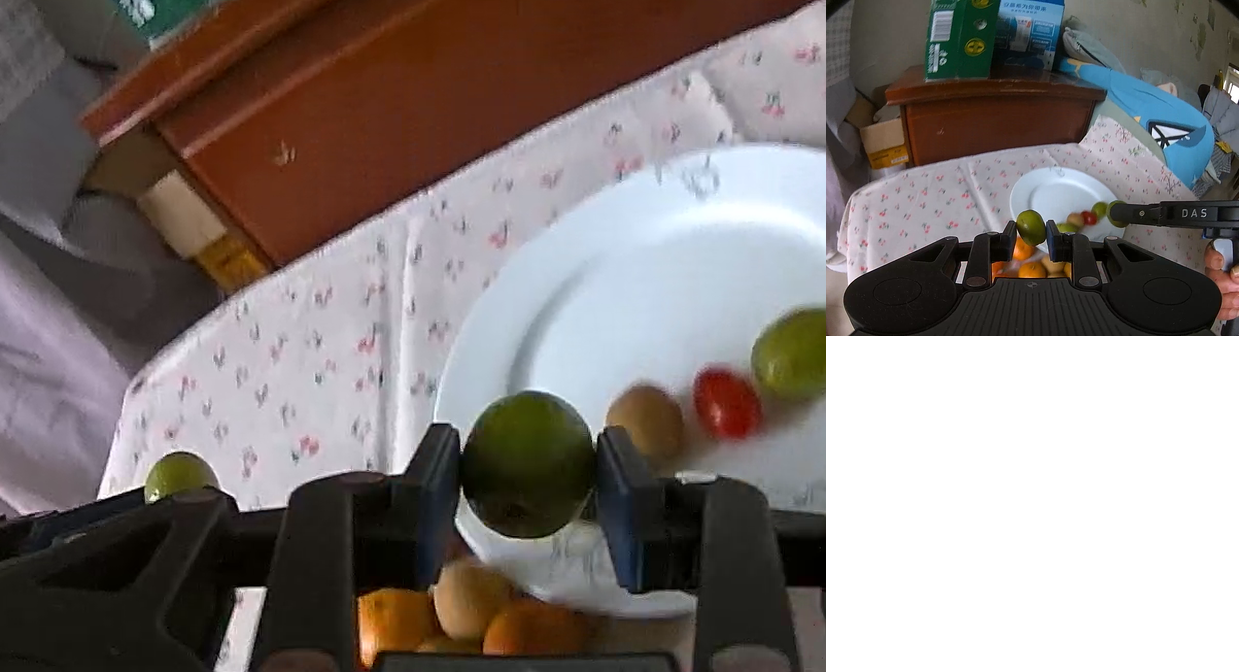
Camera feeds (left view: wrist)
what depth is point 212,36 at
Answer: about 14.8 inches
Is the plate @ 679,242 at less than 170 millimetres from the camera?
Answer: no
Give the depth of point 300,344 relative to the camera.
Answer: about 17.2 inches
